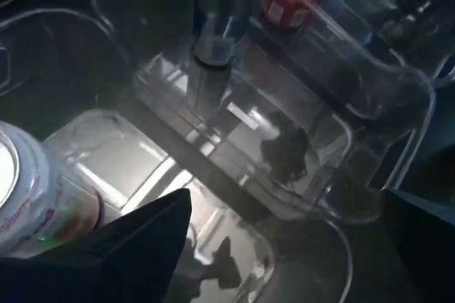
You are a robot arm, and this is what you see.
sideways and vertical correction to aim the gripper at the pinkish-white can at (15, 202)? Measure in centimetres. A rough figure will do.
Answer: left: 12, then down: 0
